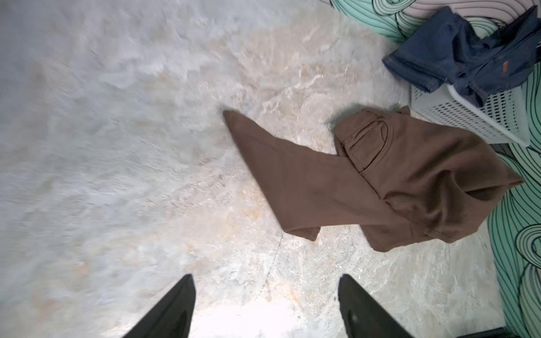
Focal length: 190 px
**Side of the trousers at (380, 181) with respect to the end effector: left or right?
A) right
B) left**
A

**Along the approach axis, how far is the trousers at (380, 181) ahead of the jaws?
A) 36 millimetres
B) 70 millimetres
C) 135 millimetres
D) 260 millimetres**
D

